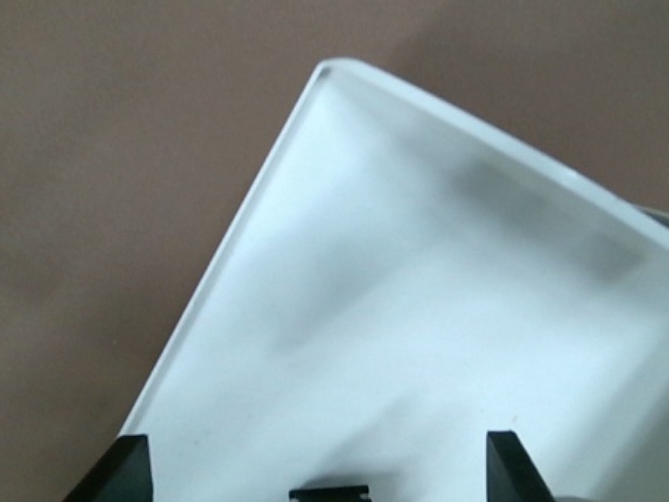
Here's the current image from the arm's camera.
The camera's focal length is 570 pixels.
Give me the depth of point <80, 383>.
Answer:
Approx. 0.299 metres
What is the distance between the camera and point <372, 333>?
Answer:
Approx. 0.216 metres
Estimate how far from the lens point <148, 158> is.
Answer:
Approx. 0.272 metres
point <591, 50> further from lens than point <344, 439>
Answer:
Yep
